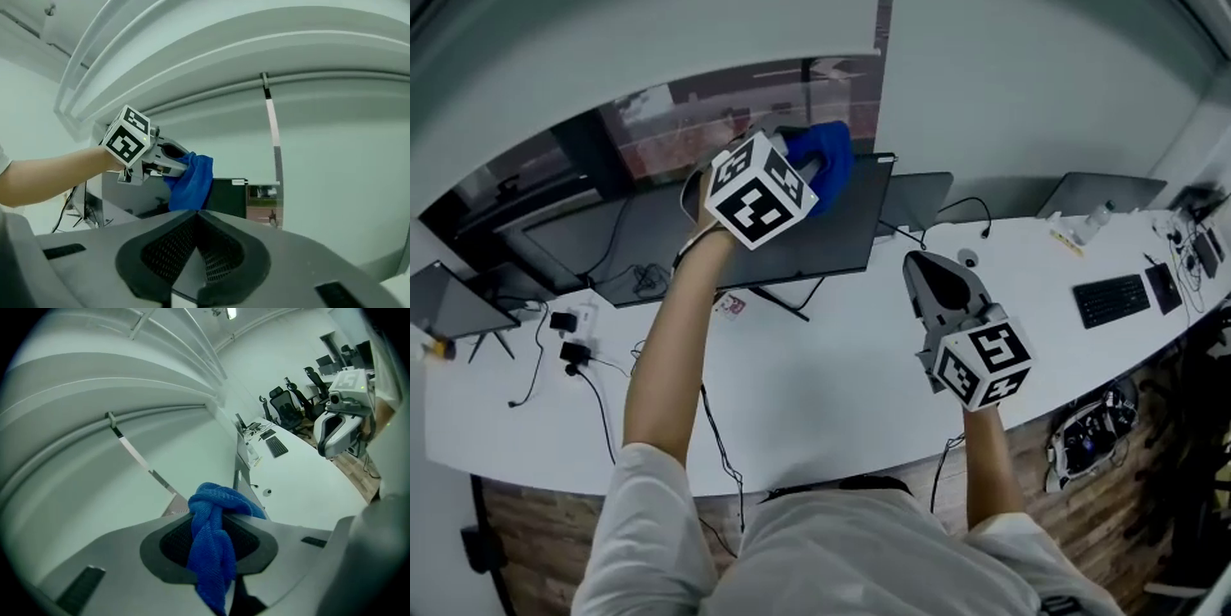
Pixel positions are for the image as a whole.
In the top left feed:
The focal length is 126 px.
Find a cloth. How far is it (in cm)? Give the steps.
Position in the image: (192, 181)
Opposite edges: (164, 181), (212, 181)
Size in the image = 212 − 164 = 48 px
Real size ≈ 10.8 cm
Depth = focal length × real size / size in the image = 126 × 10.8 / 48 = 28.4 cm
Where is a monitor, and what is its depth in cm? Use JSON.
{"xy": [222, 197], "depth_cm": 24.4}
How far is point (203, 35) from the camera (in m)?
0.620
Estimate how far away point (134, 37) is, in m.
0.650
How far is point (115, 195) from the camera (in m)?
0.447
